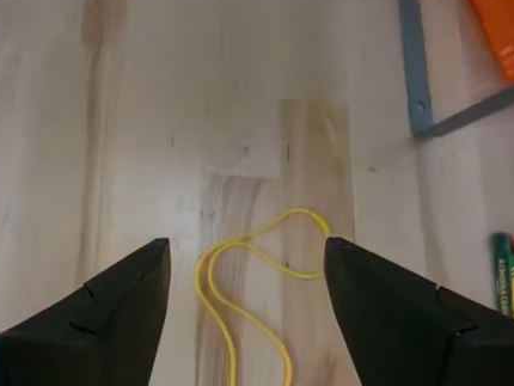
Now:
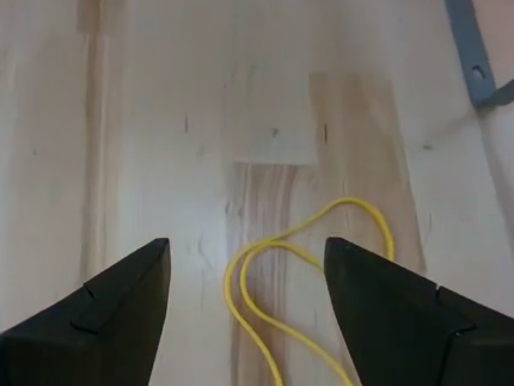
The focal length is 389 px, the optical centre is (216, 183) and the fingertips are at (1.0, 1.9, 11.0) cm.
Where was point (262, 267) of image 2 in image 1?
[227, 262]
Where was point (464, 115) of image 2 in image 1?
[404, 142]
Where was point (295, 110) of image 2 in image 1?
[265, 130]
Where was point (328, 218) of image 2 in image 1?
[283, 224]
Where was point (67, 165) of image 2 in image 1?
[69, 166]
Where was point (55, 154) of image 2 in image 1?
[59, 156]
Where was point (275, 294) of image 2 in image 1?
[235, 284]
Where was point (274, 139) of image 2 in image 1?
[245, 154]
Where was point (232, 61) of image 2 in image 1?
[215, 81]
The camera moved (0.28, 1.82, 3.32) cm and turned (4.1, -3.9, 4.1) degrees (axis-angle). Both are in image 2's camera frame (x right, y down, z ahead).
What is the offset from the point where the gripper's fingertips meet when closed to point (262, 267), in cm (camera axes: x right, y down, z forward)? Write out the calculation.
Same point in image 1: (227, 262)
Lens distortion: small
Corrected for the turn = (227, 262) rotated by (-4.1, 3.9, -4.1) degrees = (261, 290)
Disparity in y = 290 - 267 = 23 px
Pixels from centre = 290 - 183 = 107 px
Depth = (focal length · move down - pixels from centre · move ahead) / disparity = (389 · 1.82 - 107 · 3.32) / 23 = (707.98 - 355.24) / 23 = 352.74 / 23 = 15.3 cm
Right of the camera = (x - centre x) · depth / focal length = (262 - 216) · 15.3 / 389 = 1.8 cm
Down from the camera = (y - centre y) · depth / focal length = (267 - 183) · 15.3 / 389 = 3.3 cm
Offset = (right, down, depth) - fingertips = (1.8, 3.3, 15.3) - (1.0, 1.9, 11.0) = (0.8, 1.4, 4.3) cm
Between the fingers? no
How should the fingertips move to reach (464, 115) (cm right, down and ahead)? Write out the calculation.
Same point in image 1: (404, 142)
Lens distortion: small
Corrected for the turn = (404, 142) rotated by (-4.1, 3.9, -4.1) degrees = (434, 154)
Disparity in y = 154 - 115 = 39 px
Pixels from centre = 154 - 183 = -29 px
Depth = (focal length · move down - pixels from centre · move ahead) / disparity = (389 · 1.82 - (-29) · 3.32) / 39 = (707.98 - (-96.28)) / 39 = 804.26 / 39 = 20.6 cm
Right of the camera ≈ 13.3 cm
Down from the camera ≈ -3.7 cm
Offset = (right, down, depth) - fingertips = (13.3, -3.7, 20.6) - (1.0, 1.9, 11.0) = (12.3, -5.6, 9.6) cm
Between the fingers? no
